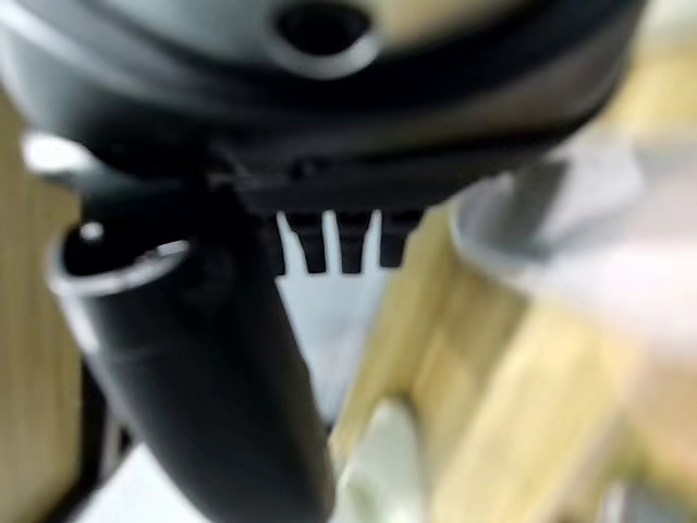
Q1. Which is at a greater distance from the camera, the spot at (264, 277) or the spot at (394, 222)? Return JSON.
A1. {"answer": "spot at (394, 222)"}

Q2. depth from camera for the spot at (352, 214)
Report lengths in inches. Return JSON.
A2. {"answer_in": 4.5}

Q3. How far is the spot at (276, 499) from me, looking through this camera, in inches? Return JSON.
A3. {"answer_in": 3.3}

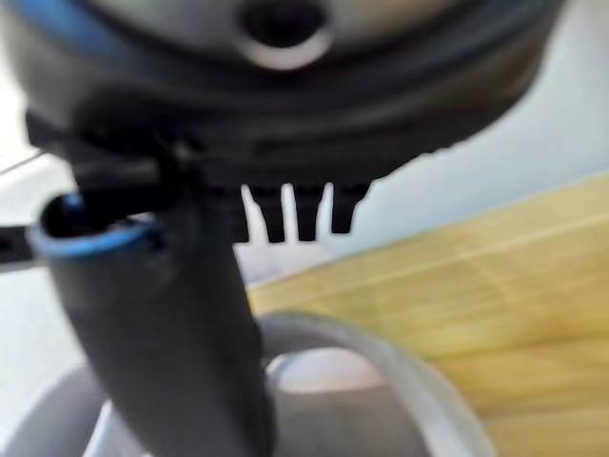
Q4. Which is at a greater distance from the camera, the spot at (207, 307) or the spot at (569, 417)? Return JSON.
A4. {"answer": "spot at (569, 417)"}

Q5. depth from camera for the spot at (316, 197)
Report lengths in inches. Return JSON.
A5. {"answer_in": 4.4}

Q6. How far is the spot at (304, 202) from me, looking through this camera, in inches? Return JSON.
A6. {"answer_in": 4.5}

